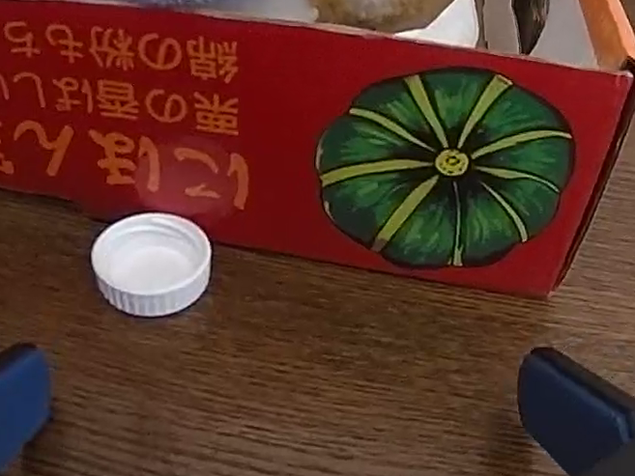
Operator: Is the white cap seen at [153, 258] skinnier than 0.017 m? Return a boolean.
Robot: false
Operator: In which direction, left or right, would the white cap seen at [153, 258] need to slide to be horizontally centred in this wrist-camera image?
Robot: right
